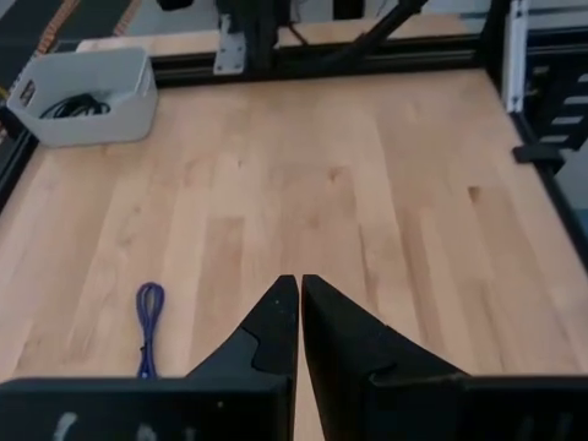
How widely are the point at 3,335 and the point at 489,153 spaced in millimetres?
637

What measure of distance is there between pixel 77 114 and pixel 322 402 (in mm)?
684

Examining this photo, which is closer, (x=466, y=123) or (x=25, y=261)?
(x=25, y=261)

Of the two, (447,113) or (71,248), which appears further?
(447,113)

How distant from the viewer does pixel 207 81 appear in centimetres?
66.5

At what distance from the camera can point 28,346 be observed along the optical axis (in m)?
0.404

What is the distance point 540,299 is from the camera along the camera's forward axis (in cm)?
42.5

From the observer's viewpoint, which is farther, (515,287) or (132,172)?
(132,172)

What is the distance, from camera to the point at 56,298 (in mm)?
438

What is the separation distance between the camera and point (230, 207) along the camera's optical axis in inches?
20.10

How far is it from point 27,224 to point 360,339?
571mm

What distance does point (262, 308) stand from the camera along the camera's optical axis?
79 mm

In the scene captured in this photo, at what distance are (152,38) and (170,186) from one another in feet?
1.335

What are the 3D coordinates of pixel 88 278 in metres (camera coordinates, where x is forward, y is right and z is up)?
(0.453, -0.245, -0.069)

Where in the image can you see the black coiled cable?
(77, 105)

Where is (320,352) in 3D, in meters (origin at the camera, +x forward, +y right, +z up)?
(0.084, 0.005, -0.028)

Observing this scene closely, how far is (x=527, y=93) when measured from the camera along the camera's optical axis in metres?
0.719

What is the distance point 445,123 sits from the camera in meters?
0.591
